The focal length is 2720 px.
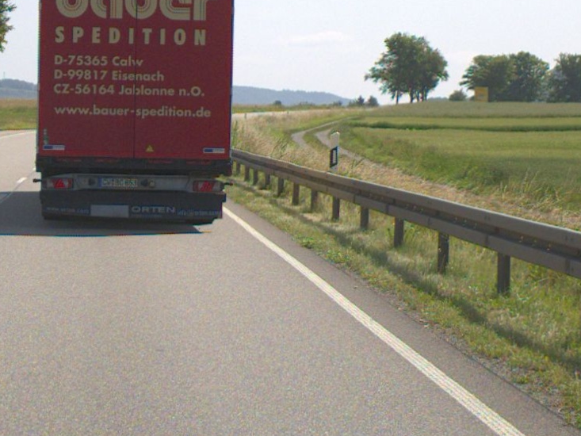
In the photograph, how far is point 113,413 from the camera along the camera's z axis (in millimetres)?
13726

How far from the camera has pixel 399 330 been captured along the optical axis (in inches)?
766

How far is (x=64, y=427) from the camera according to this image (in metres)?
13.1

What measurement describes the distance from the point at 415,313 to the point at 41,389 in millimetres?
6537

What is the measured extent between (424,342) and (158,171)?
1668 cm

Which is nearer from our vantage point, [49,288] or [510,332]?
[510,332]

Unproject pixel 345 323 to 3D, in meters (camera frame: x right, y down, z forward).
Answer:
(0.41, 0.76, 19.84)

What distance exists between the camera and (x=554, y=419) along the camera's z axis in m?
13.9

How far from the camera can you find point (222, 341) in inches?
713

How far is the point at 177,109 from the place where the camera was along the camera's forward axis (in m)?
34.6

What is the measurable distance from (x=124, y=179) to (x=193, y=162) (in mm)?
904

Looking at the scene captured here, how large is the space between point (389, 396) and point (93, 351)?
2.87 meters

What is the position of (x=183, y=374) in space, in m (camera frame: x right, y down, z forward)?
(-0.62, 0.91, 15.79)

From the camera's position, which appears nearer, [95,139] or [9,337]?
[9,337]

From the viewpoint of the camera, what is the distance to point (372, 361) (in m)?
17.0

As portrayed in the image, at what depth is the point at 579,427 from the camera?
44.2 ft

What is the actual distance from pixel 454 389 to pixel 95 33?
19639mm

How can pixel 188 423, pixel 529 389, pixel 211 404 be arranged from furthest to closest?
pixel 529 389 > pixel 211 404 > pixel 188 423

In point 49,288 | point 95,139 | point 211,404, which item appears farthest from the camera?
point 95,139

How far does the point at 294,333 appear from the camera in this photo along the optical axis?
19.0m

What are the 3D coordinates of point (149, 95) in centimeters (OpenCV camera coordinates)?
(-179, -155, 3449)

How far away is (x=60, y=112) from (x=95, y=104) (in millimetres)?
653

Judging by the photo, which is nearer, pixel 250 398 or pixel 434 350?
pixel 250 398
